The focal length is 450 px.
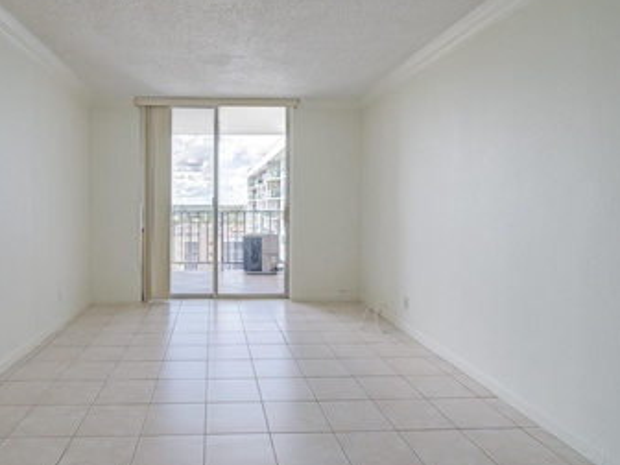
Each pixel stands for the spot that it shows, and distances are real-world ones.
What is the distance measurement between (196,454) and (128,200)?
3.73m

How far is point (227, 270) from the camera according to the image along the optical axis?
340 inches

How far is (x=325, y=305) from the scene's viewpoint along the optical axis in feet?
18.4

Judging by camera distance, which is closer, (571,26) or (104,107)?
(571,26)

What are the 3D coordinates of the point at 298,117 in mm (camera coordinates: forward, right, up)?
(5528, -204, 1439)

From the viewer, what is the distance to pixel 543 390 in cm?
276

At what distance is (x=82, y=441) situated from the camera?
7.10 ft

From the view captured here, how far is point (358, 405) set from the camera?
2864mm

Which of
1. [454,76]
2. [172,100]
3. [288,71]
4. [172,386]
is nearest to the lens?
[172,386]

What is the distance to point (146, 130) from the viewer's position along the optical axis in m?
5.12

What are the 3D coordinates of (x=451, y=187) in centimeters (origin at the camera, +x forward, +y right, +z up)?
(368, 103, 36)

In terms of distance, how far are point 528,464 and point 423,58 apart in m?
2.98

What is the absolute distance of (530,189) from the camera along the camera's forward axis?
2812 mm

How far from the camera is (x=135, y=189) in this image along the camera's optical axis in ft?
16.9

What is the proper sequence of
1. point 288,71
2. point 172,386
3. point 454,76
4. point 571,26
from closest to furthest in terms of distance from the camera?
point 571,26 < point 172,386 < point 454,76 < point 288,71

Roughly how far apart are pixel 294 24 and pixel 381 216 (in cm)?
253

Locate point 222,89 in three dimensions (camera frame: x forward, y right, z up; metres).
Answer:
(4.77, -1.00, 1.59)

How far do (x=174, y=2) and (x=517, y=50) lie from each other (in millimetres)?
2097

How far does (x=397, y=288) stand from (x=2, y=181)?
3.68m

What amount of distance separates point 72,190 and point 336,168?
10.2 feet

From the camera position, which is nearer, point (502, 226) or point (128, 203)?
point (502, 226)

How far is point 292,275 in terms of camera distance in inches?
223

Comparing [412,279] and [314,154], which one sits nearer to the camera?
[412,279]
